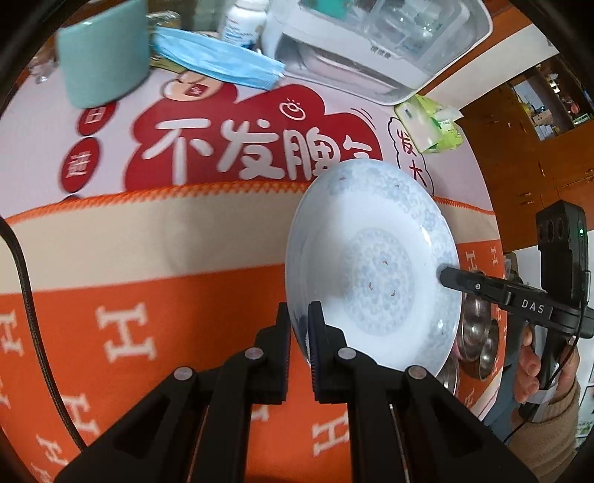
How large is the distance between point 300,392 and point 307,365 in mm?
28

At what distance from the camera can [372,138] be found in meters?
0.29

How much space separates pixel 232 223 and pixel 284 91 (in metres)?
0.20

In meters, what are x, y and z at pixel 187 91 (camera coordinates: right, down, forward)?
(-0.124, -0.185, 0.192)

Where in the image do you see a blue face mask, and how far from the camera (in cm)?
(218, 68), 19.1 cm

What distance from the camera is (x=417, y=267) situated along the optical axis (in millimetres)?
182

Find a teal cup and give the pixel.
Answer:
(103, 63)

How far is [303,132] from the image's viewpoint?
0.787 feet

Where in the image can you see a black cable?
(26, 296)

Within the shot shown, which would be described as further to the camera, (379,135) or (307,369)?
(379,135)

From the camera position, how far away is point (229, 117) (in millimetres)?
207

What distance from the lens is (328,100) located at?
0.27 metres

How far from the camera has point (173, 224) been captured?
17.0 centimetres

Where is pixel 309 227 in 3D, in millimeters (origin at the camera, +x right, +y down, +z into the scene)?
(8, -14, 134)

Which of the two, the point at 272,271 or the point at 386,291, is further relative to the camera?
the point at 272,271

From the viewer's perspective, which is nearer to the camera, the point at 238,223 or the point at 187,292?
the point at 187,292

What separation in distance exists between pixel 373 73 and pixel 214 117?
226 mm

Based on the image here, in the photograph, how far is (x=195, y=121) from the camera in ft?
0.63

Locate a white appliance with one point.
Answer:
(378, 47)

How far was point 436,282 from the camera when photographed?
0.18 m

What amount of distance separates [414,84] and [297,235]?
12.97 inches
